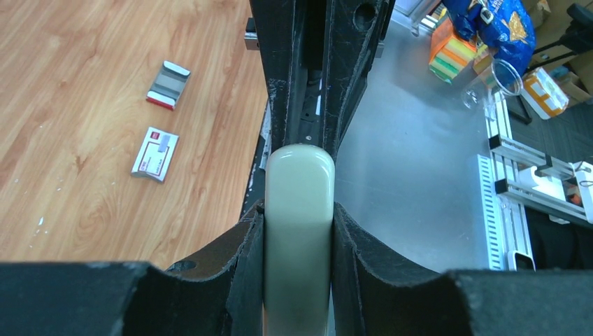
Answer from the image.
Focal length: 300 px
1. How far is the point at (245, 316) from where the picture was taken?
7.9 centimeters
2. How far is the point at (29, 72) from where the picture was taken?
37.4 centimeters
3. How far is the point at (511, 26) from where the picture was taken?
64.1 centimeters
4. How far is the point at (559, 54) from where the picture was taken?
223.3 centimeters
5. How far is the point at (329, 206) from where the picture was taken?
11.8 centimeters
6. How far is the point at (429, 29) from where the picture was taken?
75.2 centimeters
